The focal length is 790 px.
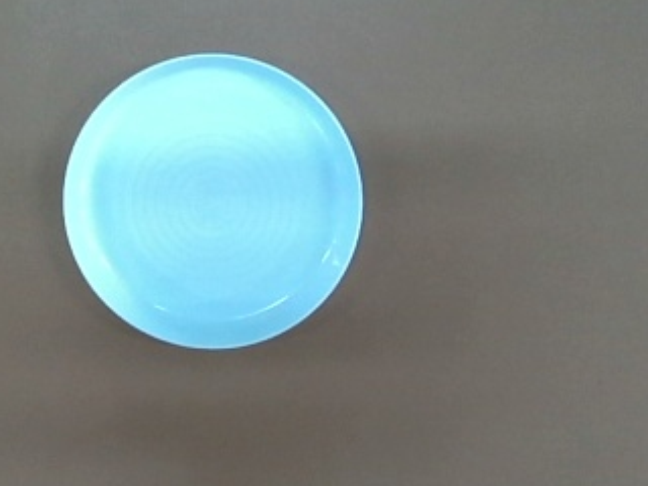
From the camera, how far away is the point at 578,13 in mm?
499

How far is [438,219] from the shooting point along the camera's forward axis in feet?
1.716

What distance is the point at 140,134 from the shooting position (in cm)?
48.2

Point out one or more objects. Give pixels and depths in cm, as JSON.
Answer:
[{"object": "blue plate", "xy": [215, 201], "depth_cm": 49.9}]

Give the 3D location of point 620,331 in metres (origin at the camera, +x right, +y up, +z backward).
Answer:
(0.198, -0.061, -0.559)

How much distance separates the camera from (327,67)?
0.489 metres

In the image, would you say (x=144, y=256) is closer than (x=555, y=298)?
Yes

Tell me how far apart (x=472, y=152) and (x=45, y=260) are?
0.280 m

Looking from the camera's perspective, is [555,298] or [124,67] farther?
[555,298]

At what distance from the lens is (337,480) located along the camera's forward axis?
567 millimetres

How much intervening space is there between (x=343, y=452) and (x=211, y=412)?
100 millimetres

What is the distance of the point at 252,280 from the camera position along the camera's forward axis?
1.692 ft

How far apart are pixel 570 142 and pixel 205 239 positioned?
23.3 cm

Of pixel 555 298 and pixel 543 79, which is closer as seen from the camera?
pixel 543 79

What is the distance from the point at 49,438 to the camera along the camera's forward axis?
534 millimetres

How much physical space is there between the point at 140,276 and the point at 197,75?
13.1cm

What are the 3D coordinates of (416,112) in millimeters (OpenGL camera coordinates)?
(54, 78, -503)

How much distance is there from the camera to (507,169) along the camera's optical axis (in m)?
0.519
